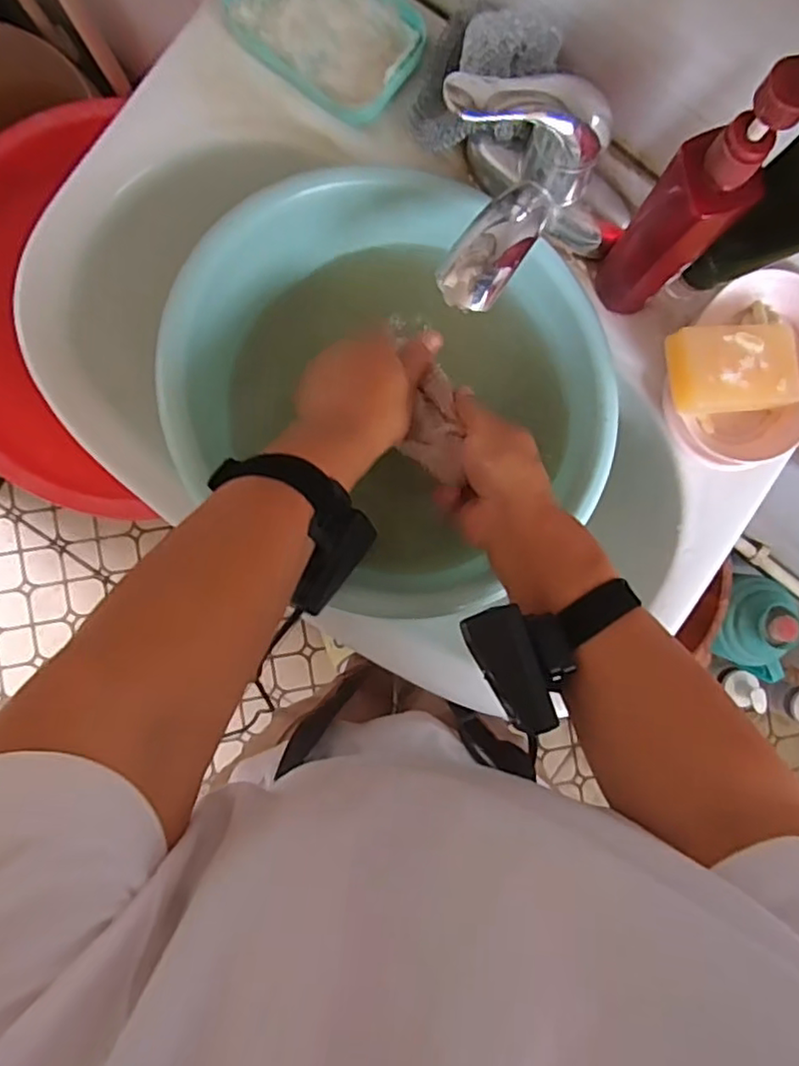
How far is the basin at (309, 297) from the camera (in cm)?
48.6
